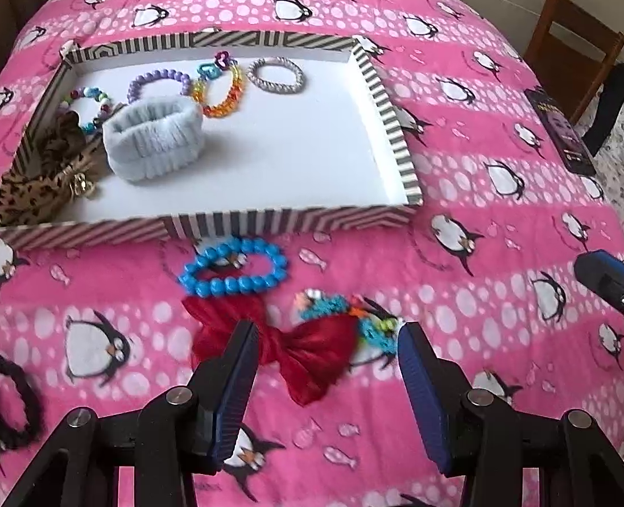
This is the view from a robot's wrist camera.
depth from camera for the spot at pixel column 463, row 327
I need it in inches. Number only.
9.8
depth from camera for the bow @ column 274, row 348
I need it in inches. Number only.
8.0
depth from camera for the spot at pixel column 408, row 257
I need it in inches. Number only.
10.5
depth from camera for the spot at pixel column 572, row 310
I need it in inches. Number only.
11.0
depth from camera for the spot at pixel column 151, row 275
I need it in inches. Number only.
8.9
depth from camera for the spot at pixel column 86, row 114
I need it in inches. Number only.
10.7
